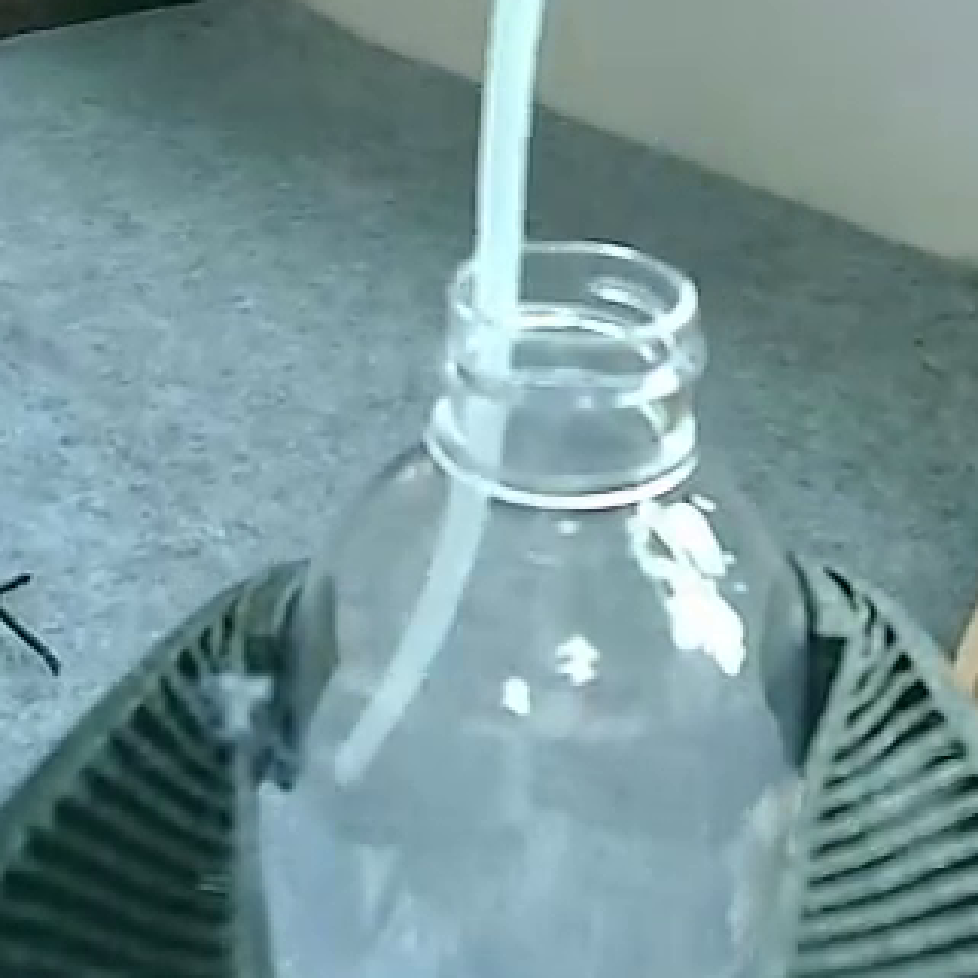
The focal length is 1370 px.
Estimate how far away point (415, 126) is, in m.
0.612
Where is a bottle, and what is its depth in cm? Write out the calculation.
Pixel: (543, 878)
Edges: (290, 653), (802, 653)
Size in pixels = 802 - 290 = 512 px
True size ≈ 4.1 cm
Distance from the camera = focal length * true size / size in pixels = 1370 * 4.1 / 512 = 11.0 cm
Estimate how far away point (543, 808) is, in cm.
10.4
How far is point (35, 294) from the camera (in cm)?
46.3
